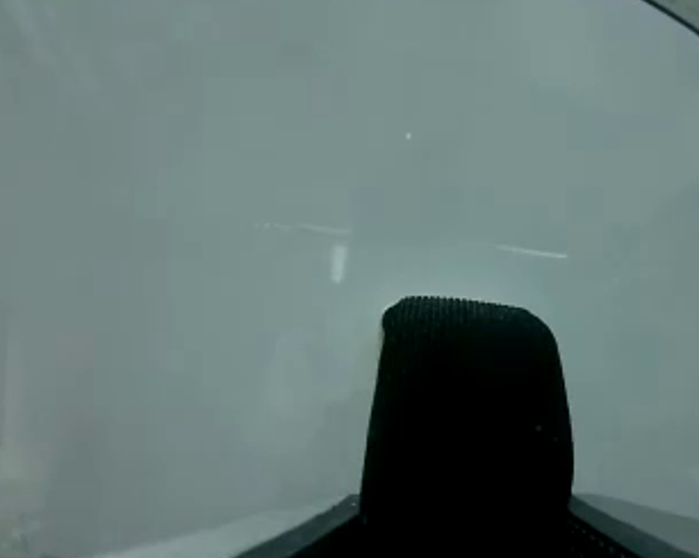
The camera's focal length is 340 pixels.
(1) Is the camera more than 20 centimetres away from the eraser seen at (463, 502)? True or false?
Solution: False
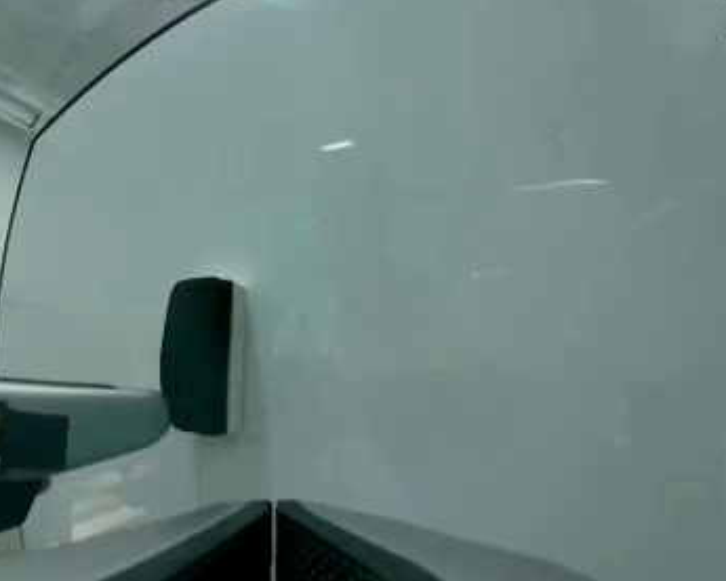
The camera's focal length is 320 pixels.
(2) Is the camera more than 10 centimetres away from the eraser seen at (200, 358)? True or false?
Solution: True
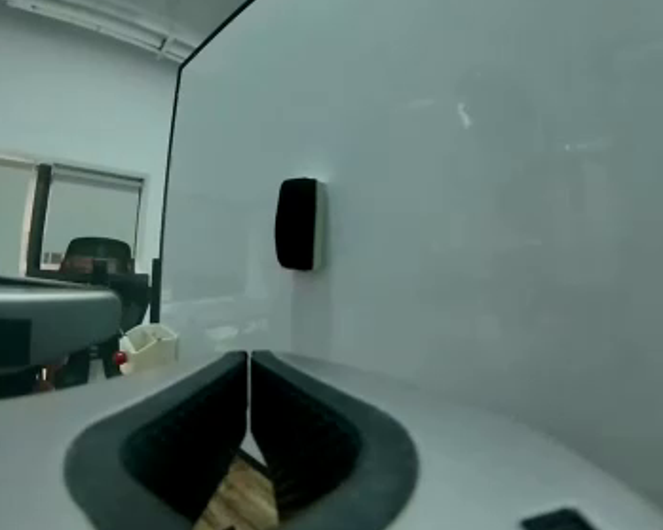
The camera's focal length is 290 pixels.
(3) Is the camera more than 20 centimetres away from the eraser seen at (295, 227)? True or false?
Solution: True
